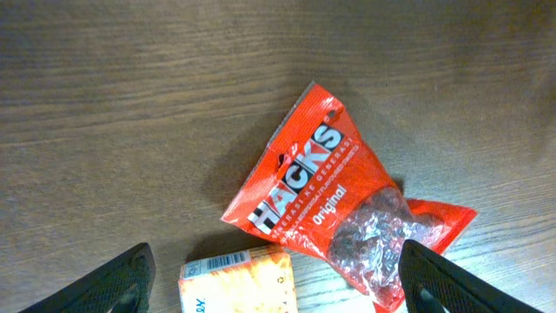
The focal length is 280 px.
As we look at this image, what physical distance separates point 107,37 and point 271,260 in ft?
0.59

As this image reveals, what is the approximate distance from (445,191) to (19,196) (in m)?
0.32

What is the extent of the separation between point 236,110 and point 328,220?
9.9cm

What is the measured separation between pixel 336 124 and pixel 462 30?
157 mm

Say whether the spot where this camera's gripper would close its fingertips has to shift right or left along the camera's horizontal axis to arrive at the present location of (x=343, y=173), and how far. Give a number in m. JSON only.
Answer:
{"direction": "right", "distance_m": 0.044}

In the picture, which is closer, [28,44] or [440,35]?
[28,44]

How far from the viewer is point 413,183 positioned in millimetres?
244

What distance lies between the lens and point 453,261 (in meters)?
0.26

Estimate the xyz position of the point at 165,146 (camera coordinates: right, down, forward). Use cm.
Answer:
(-7.7, -0.7, 19.2)

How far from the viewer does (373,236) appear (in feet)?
0.61

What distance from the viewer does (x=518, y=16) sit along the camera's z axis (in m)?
0.26

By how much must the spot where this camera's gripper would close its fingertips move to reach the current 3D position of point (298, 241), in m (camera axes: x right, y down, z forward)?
(0.014, 0.023, 0.095)

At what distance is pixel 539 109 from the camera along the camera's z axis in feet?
0.90

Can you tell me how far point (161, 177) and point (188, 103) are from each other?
0.177ft

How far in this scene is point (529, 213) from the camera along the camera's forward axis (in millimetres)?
282

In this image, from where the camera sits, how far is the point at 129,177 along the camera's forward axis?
0.19m

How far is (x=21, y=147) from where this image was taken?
17.1cm

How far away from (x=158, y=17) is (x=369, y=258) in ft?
0.70

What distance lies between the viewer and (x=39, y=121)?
0.17 m

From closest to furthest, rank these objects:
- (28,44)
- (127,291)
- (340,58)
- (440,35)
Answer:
(127,291)
(28,44)
(340,58)
(440,35)

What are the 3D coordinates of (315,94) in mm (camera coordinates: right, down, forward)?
(26, -44, 198)

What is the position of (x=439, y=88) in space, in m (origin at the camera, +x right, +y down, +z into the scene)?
(0.139, -0.059, 0.243)

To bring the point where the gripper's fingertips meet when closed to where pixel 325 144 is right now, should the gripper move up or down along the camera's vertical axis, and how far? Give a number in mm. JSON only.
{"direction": "up", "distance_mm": 42}

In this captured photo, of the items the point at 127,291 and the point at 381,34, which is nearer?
the point at 127,291

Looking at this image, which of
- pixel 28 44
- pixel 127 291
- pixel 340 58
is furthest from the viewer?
pixel 340 58

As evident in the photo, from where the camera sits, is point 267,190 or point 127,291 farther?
point 267,190

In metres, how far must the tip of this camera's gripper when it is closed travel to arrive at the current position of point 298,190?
0.10
